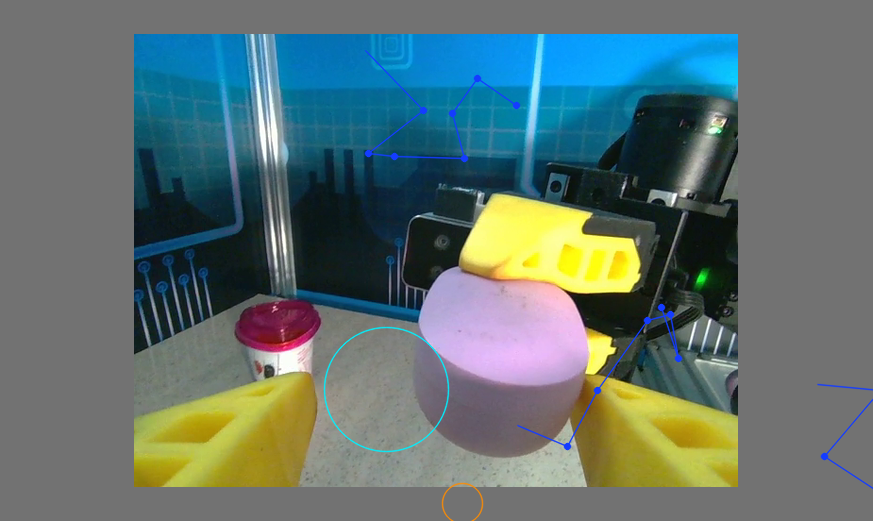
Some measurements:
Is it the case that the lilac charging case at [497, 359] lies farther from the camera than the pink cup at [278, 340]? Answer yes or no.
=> no
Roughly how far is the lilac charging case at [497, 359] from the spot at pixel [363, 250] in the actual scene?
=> 68.8 centimeters
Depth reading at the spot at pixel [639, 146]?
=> 20.9 centimeters
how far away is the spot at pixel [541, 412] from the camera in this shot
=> 7.6 centimeters
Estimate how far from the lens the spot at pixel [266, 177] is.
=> 73.1 centimeters
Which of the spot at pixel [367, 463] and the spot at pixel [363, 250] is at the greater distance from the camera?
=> the spot at pixel [363, 250]
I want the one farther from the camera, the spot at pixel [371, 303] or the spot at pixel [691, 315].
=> the spot at pixel [371, 303]
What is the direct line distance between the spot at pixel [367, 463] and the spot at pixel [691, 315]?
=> 32.6 centimeters
